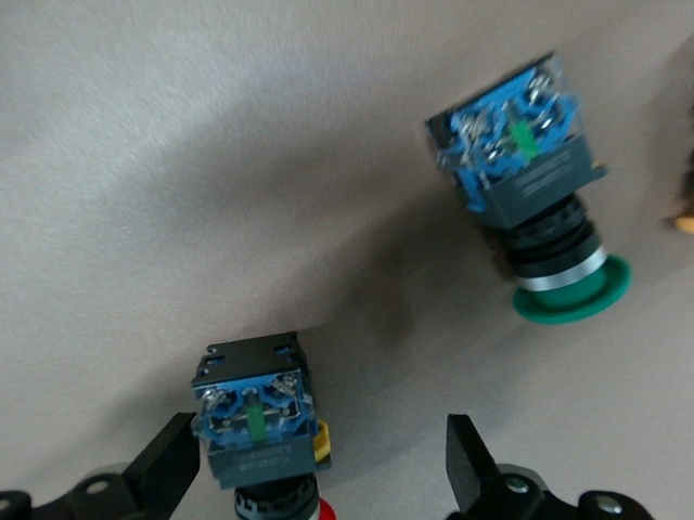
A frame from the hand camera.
### Figure out whether the green-capped button at pixel column 530, row 184 lies left or right of the hand.
right

### Side offset from my fingertips to the red-capped button at pixel column 257, row 417?
1.8 cm left

### Vertical misalignment, gripper frame, to the green-capped button at pixel column 530, row 184: how much and which way?
8.9 cm up

### What is the vertical displacement of the red-capped button at pixel column 257, row 417 from the gripper axis in the gripper's frame?
1.9 cm up

